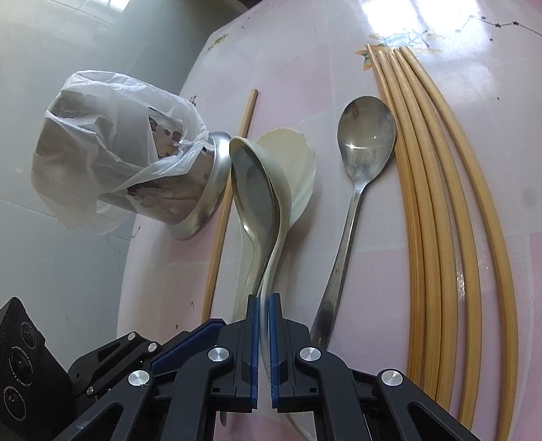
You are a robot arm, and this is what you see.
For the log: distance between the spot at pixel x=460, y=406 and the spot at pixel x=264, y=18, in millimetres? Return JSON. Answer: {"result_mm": 623}
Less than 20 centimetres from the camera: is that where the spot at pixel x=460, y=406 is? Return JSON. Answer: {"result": true}
